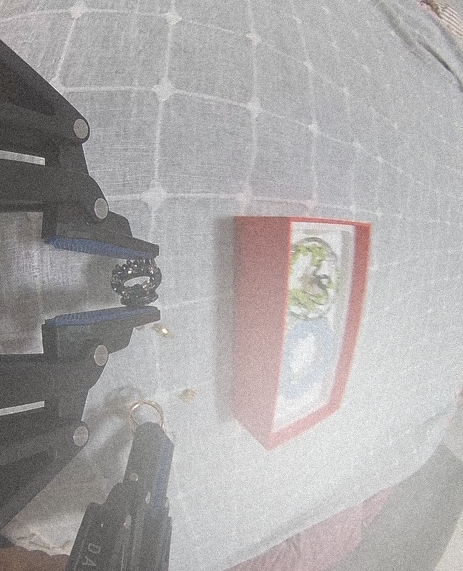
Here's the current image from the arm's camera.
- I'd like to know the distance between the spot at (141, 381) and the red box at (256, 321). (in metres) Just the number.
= 0.091
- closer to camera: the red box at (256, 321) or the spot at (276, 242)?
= spot at (276, 242)
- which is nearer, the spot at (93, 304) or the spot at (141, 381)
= spot at (93, 304)
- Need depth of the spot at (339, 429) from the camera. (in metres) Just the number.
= 0.381
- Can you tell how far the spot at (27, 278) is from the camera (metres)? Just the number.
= 0.116
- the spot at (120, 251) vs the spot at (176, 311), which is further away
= spot at (176, 311)
